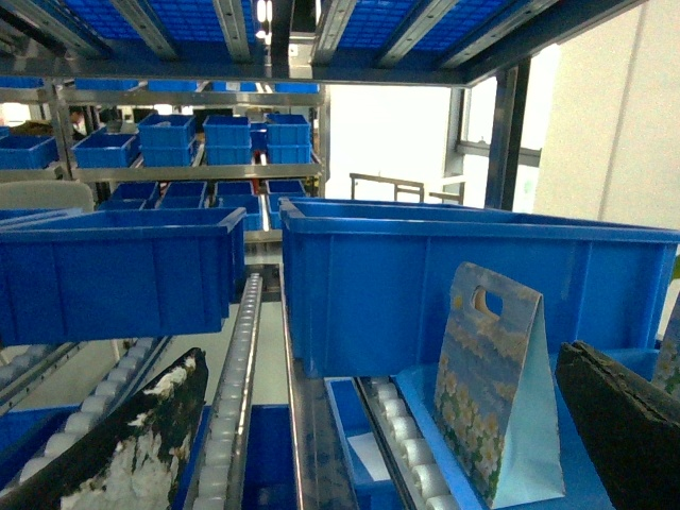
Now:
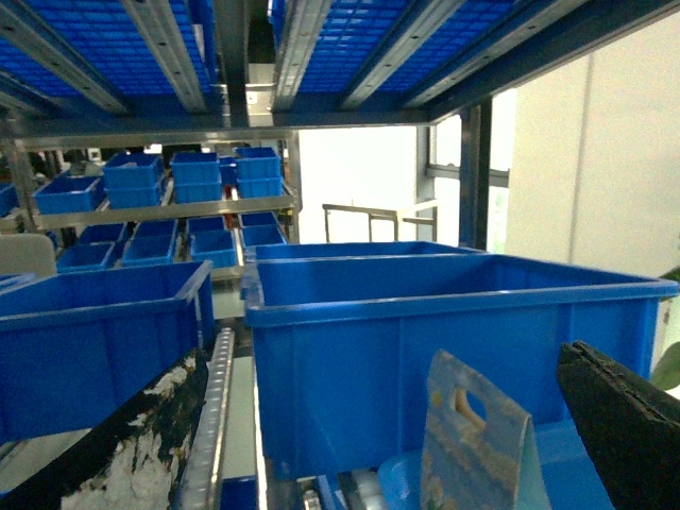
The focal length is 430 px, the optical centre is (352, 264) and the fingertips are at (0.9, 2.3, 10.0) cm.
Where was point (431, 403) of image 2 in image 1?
[452, 307]
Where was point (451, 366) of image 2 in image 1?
[473, 272]
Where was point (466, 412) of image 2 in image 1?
[484, 311]
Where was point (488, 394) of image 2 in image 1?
[506, 288]
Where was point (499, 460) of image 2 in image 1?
[511, 338]
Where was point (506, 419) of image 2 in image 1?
[520, 302]
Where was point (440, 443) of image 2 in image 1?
[458, 341]
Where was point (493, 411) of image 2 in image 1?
[509, 299]
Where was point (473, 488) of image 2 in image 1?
[485, 370]
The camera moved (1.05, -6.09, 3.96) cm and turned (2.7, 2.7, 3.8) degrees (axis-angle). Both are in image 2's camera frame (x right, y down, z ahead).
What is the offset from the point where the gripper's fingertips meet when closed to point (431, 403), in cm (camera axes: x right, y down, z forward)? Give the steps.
Match in image 1: (452, 307)
Lens distortion: small
Corrected for the turn = (452, 307) rotated by (-2.7, -2.7, -3.8) degrees = (435, 321)
Parallax in y = 321 - 403 = -82 px
Pixels from centre = 321 - 264 = 57 px
Depth = (focal length * move down - pixels from centre * move ahead) / parallax = (430 * (-6.09) - 57 * 3.96) / (-82) = (-2618.7 - 225.72) / (-82) = -2844.42 / (-82) = 34.7 cm
Right of the camera = (x - centre x) * depth / focal length = (431 - 352) * 34.7 / 430 = 6.4 cm
Down from the camera = (y - centre y) * depth / focal length = (403 - 264) * 34.7 / 430 = 11.2 cm
Offset = (right, down, depth) - fingertips = (6.4, 11.2, 34.7) - (0.9, 2.3, 10.0) = (5.5, 8.9, 24.7) cm
Between the fingers? no
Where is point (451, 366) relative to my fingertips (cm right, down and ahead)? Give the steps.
Match in image 1: (473, 272)
Lens distortion: small
Corrected for the turn = (473, 272) rotated by (-2.7, -2.7, -3.8) degrees = (453, 285)
Parallax in y = 285 - 366 = -81 px
Pixels from centre = 285 - 264 = 21 px
Depth = (focal length * move down - pixels from centre * move ahead) / parallax = (430 * (-6.09) - 21 * 3.96) / (-81) = (-2618.7 - 83.16) / (-81) = -2701.86 / (-81) = 33.4 cm
Right of the camera = (x - centre x) * depth / focal length = (451 - 352) * 33.4 / 430 = 7.7 cm
Down from the camera = (y - centre y) * depth / focal length = (366 - 264) * 33.4 / 430 = 7.9 cm
Offset = (right, down, depth) - fingertips = (7.7, 7.9, 33.4) - (0.9, 2.3, 10.0) = (6.8, 5.6, 23.4) cm
Between the fingers? no
